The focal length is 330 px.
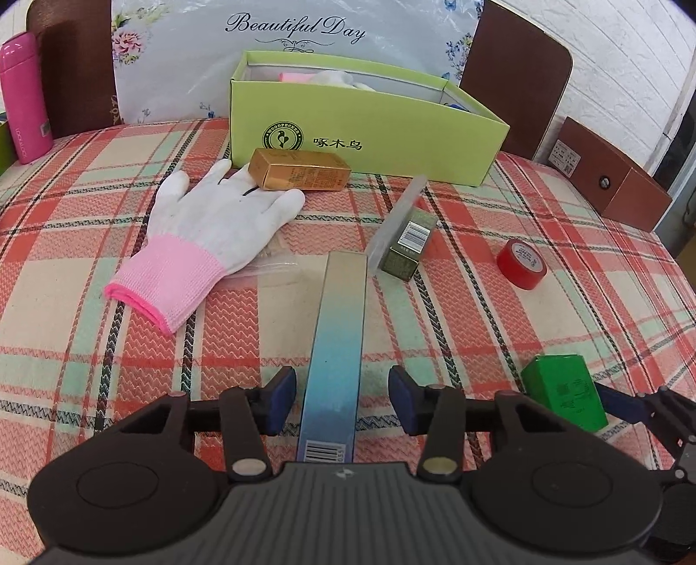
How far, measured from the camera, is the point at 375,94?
238mm

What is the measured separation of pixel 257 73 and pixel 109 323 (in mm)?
334

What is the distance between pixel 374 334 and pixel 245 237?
0.104 metres

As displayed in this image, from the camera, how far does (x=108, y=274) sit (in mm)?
181

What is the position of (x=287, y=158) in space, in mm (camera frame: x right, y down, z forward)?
(-45, -109, 241)

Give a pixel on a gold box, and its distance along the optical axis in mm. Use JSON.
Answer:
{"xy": [300, 170], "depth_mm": 241}

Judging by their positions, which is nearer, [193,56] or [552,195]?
[193,56]

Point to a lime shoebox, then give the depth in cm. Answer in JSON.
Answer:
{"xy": [361, 139], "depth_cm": 27.4}

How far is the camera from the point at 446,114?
0.260 m

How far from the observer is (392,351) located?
0.617ft

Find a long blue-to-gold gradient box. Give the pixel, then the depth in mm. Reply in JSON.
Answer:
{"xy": [337, 339], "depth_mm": 142}

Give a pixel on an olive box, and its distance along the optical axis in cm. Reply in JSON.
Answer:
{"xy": [409, 246], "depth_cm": 21.7}

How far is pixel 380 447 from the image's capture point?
0.492ft

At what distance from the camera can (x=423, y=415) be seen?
0.100m

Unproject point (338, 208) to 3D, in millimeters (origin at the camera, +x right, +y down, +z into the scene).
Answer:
(-4, -71, 263)

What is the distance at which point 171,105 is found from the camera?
336 millimetres

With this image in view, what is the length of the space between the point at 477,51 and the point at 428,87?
0.338ft

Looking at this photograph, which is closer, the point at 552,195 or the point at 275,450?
the point at 275,450

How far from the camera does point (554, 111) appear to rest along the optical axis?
41.4 cm

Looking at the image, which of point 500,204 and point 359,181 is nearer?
point 359,181

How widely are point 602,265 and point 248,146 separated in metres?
0.443
